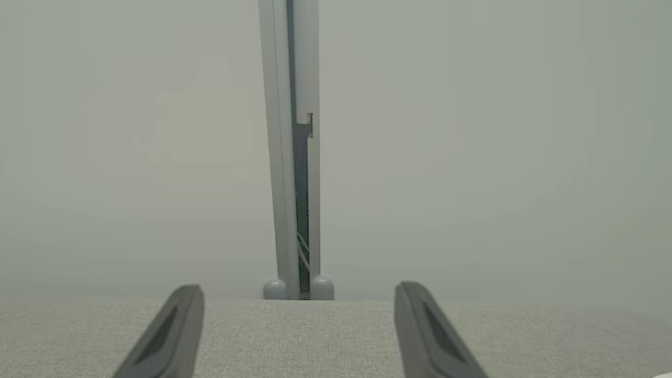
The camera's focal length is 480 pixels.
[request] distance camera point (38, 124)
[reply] Looks like 67.8 centimetres.
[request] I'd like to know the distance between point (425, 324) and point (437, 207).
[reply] Roughly 65.9 centimetres.
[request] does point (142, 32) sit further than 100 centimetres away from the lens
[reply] no
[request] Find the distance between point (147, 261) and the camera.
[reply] Close to 74.8 centimetres.
